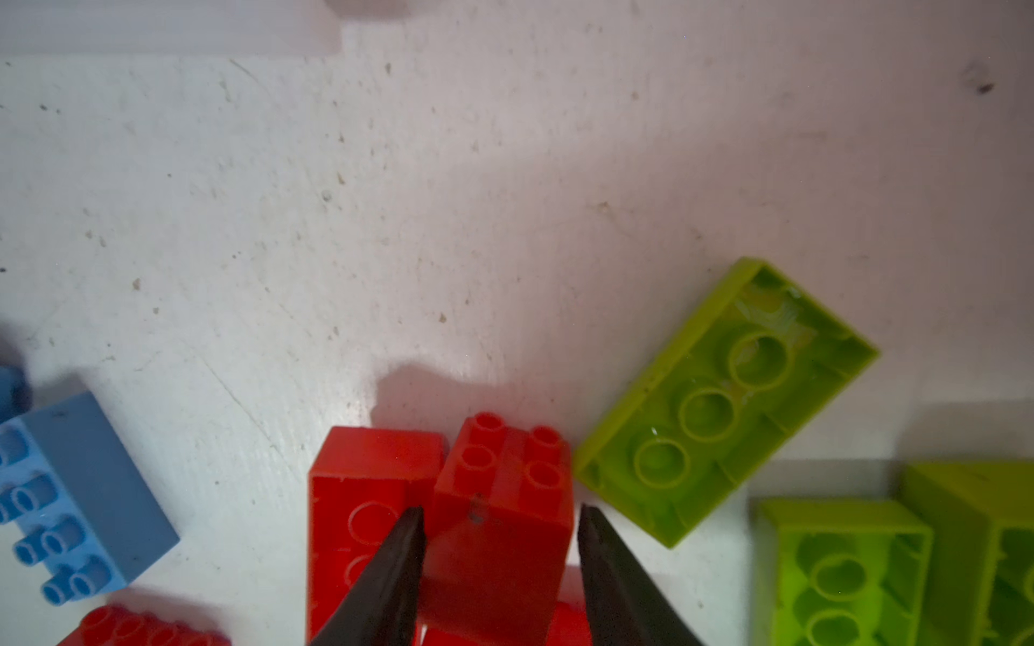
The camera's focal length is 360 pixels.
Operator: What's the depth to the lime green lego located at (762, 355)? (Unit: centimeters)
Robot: 8.4 cm.
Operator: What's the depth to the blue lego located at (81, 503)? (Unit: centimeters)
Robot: 12.0 cm.
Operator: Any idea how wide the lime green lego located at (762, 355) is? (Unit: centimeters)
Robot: 3.5 cm.
